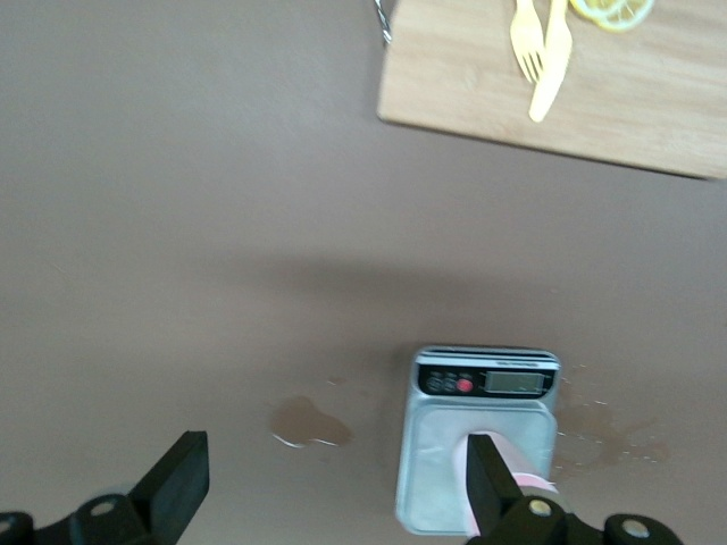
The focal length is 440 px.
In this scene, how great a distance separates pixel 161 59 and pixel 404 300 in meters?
0.297

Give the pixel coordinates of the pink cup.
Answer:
(525,480)

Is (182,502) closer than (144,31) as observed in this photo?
Yes

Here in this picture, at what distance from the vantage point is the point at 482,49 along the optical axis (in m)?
0.367

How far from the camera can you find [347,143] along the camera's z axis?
38.8 cm

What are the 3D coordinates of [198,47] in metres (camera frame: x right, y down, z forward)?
(-0.140, -0.191, 0.362)

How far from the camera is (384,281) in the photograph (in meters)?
0.420

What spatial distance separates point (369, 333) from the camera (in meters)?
0.431

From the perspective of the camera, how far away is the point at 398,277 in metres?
0.420

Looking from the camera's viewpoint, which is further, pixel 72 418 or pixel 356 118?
pixel 72 418

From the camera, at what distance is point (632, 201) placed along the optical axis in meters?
0.420

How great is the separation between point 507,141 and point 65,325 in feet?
1.438

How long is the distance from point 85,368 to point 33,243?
0.124 m

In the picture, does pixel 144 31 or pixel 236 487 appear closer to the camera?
pixel 144 31

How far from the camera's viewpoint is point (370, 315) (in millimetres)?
427

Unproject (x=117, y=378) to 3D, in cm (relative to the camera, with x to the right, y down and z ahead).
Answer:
(-24.1, 9.8, 42.2)

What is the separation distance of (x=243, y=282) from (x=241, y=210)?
6.6 cm

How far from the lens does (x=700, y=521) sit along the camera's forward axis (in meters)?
0.514
